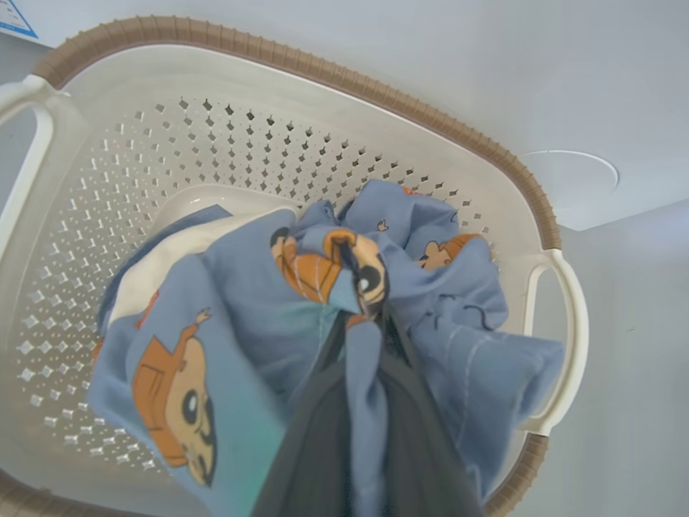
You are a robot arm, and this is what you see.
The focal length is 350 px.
1. Between point column 72, row 189 and point column 79, row 43, which is at greater depth?
Point column 72, row 189 sits farther back.
2. Of point column 619, row 256 and point column 82, row 198, which sits deeper in the scene?
My answer is point column 619, row 256.
3. Report the depth difference of point column 487, row 52 with respect to point column 1, row 301. Round it.
Point column 487, row 52 is 3 cm farther back.
4. Find the depth of point column 80, row 414. Round it.
It's roughly 20 cm from the lens.
5. In the actual world, point column 82, row 198 is how far from point column 1, row 301? Round it.
I get 7 cm.
